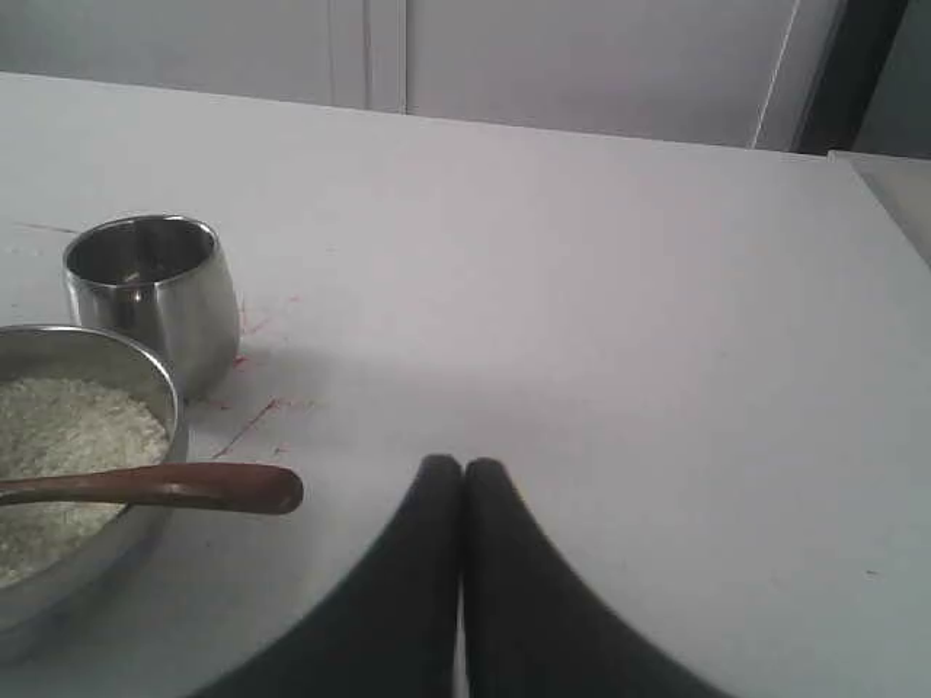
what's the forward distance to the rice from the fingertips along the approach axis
About 16.1 centimetres
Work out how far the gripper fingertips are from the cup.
About 26.1 centimetres
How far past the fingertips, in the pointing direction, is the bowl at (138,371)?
About 17.5 centimetres
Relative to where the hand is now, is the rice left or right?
Left
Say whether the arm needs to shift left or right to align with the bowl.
Left
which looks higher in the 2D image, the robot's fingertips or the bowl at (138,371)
The bowl at (138,371)
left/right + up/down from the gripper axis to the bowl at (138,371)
13.4 centimetres left, then 5.6 centimetres down
